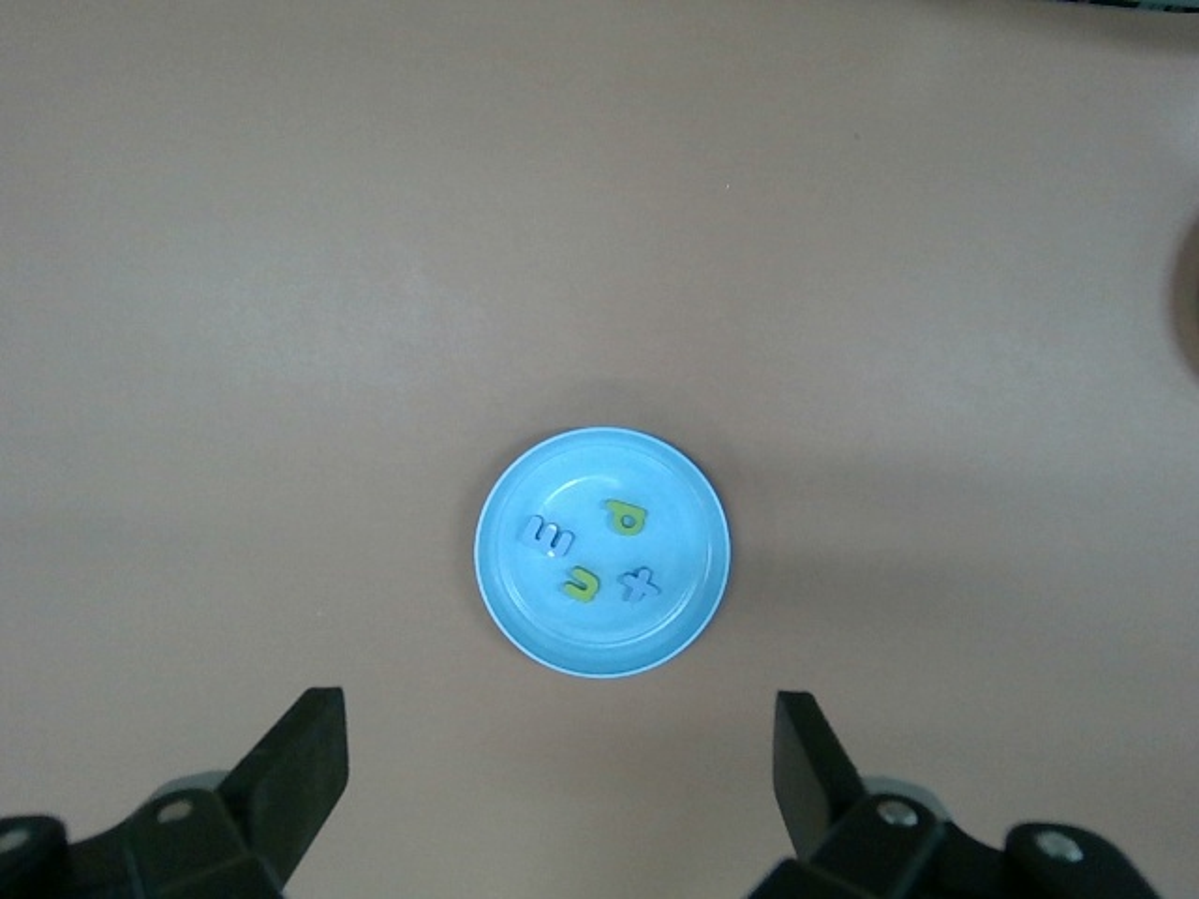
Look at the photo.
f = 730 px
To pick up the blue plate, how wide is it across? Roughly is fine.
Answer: around 199mm
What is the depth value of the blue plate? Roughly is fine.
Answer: around 589mm
